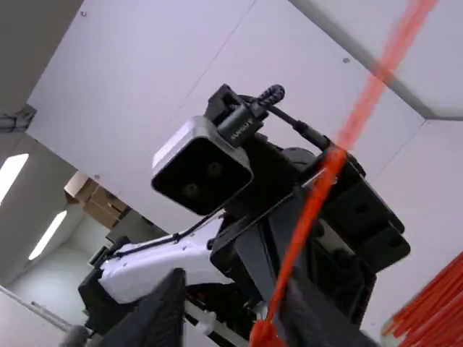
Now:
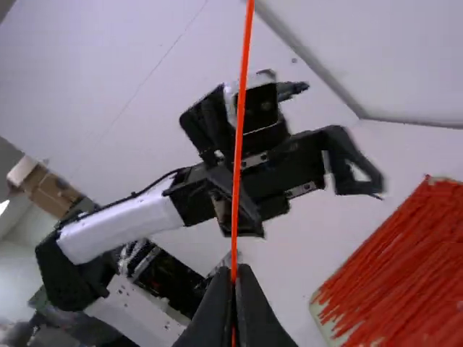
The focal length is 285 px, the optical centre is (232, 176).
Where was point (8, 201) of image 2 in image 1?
[65, 211]
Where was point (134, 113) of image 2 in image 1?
[179, 126]
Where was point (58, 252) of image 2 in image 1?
moved
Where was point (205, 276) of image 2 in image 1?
hidden
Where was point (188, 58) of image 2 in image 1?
[232, 67]
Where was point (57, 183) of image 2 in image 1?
[107, 193]
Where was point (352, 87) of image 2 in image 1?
[415, 84]
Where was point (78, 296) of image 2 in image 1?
moved
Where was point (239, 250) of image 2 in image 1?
hidden
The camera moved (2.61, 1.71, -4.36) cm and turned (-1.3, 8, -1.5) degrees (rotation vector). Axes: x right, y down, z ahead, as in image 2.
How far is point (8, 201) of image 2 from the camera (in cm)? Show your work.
In image 1: (65, 211)
Lens distortion: small
Without the rotation = (65, 211) rotated by (1.3, -8, 1.5) degrees = (6, 202)
Disparity in x = 6 - 8 = -2 px, too small to triangulate
Estimated depth ≈ 363.8 cm
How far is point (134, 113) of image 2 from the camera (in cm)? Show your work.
In image 1: (179, 126)
Lens distortion: small
Without the rotation = (179, 126) rotated by (1.3, -8, 1.5) degrees = (138, 115)
Disparity in x = 138 - 134 = 4 px, too small to triangulate
Estimated depth ≈ 85.2 cm
